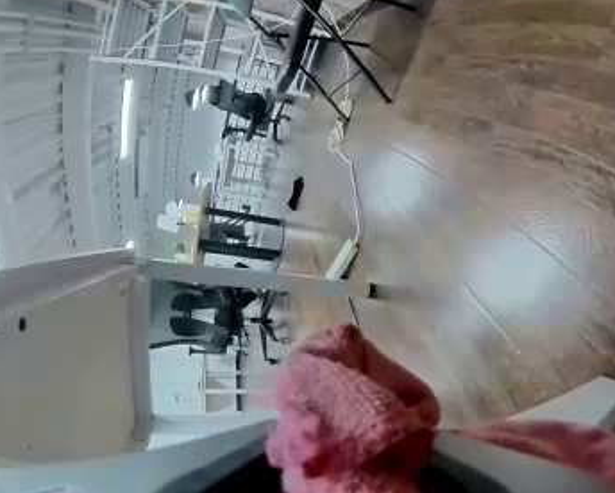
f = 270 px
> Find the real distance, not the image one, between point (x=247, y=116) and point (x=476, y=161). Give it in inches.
143.7 inches
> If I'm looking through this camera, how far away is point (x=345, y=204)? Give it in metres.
1.204 metres
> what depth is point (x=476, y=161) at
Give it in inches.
21.3 inches
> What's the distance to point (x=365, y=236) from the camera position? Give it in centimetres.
99.1 centimetres
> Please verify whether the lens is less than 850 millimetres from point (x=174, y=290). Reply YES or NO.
NO
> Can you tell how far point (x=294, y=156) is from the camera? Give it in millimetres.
2507 millimetres
